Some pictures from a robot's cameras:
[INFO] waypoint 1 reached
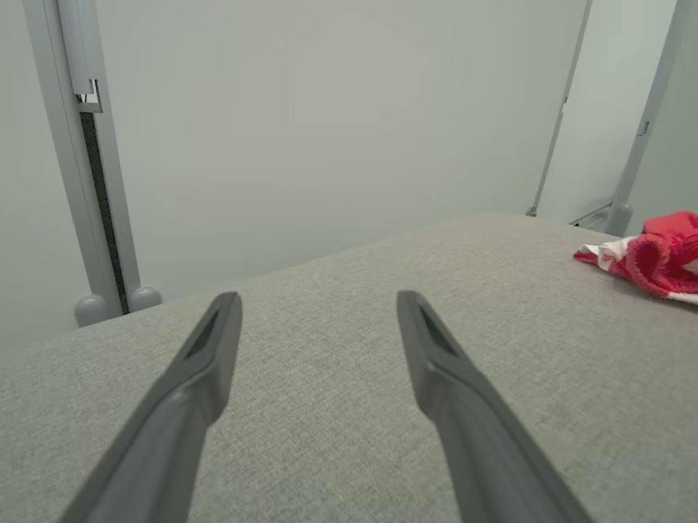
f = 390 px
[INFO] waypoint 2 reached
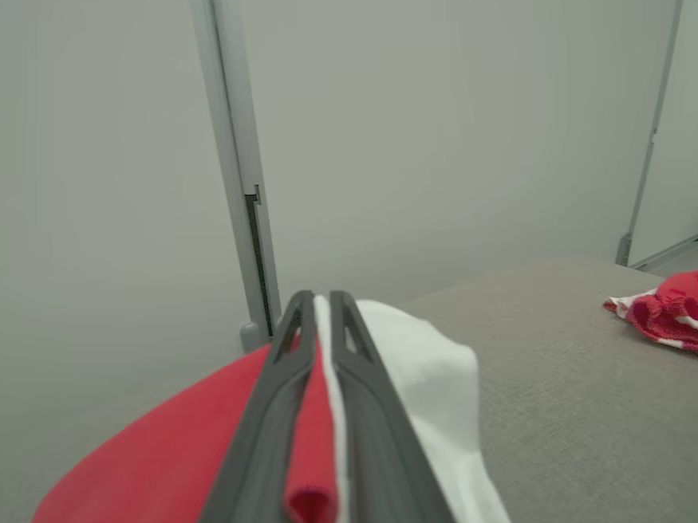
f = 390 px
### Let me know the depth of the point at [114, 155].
561 millimeters

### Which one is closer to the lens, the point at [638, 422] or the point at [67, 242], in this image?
The point at [638, 422]

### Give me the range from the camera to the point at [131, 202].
592 millimeters

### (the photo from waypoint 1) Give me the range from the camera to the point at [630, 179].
1193 millimeters

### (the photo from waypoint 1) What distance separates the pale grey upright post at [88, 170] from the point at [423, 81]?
569 millimeters

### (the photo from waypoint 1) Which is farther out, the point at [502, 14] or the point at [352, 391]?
The point at [502, 14]

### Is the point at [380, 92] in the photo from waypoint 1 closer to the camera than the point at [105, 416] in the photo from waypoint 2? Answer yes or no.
No

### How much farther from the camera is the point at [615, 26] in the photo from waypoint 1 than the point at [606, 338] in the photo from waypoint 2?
600 millimeters

